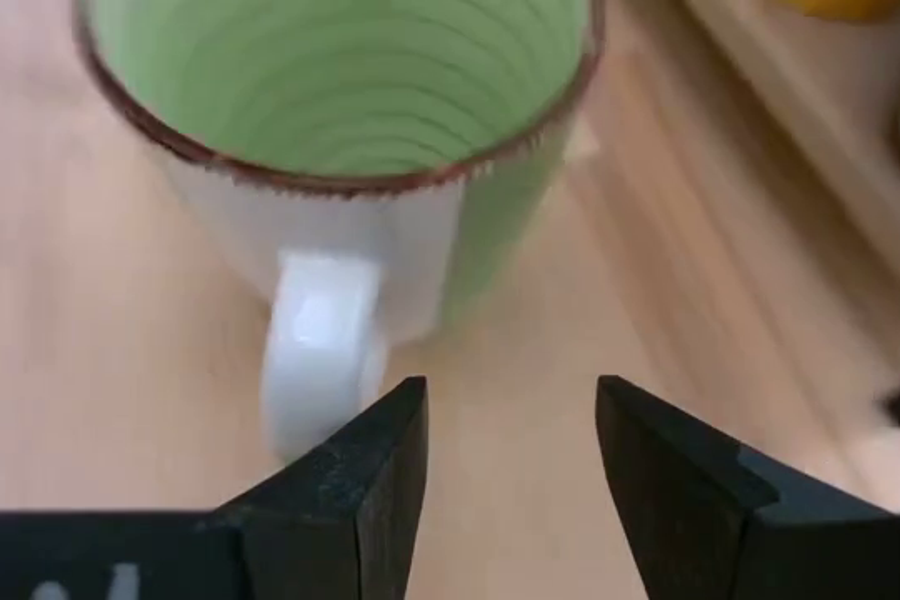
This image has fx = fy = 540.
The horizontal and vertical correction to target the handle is 3.3 centimeters left and 1.7 centimeters up.
